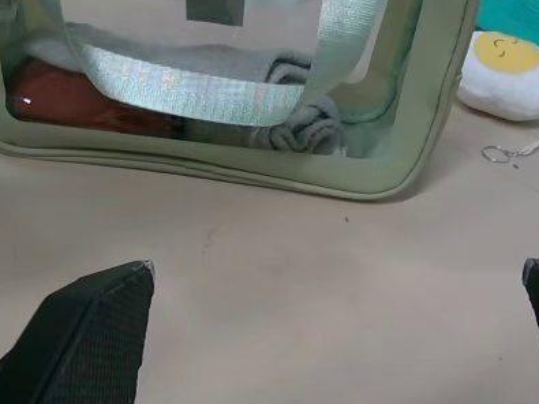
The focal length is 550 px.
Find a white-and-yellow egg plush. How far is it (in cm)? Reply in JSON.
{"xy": [511, 79], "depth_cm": 37.0}
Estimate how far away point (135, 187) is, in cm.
29.1
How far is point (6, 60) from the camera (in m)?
0.268
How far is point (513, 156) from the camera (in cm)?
36.1
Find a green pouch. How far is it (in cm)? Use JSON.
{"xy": [126, 44], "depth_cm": 25.3}
